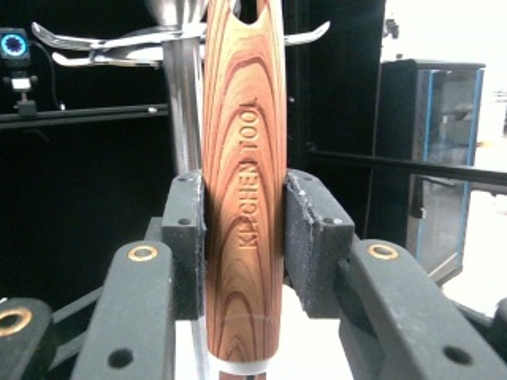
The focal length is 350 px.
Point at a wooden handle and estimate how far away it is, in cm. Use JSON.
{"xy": [244, 87], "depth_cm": 9.5}
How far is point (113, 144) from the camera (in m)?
1.091
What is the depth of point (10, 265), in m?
1.003
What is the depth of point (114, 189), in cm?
112.5
